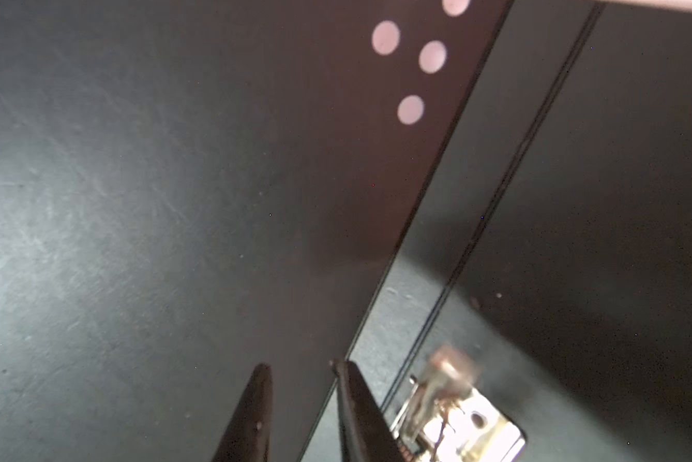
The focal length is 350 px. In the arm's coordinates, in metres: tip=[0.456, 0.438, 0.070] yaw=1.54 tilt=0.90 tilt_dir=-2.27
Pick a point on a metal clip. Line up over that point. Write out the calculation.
Metal clip: at (458, 439)
Going straight down, the gripper lands at: (392, 328)
Offset right in the picture: about 0.024 m
Offset up in the picture: about -0.028 m
Picture right, in the arm's axes = (cos(yaw), sin(yaw)) = (cos(1.54), sin(1.54)) = (0.031, 1.000)
Picture up, in the arm's axes = (-sin(yaw), cos(yaw)) = (-1.000, 0.031)
Move = offset right * picture right + offset up * picture up = 0.024 * (0.031, 1.000) + (-0.028) * (-1.000, 0.031) = (0.029, 0.023) m
Goal = tip + move = (0.456, 0.438) + (0.029, 0.023) = (0.485, 0.461) m
Length of the move = sqrt(0.029^2 + 0.023^2) = 0.037 m
Lined up already (within 0.02 m)? 0.037 >= 0.02, so no
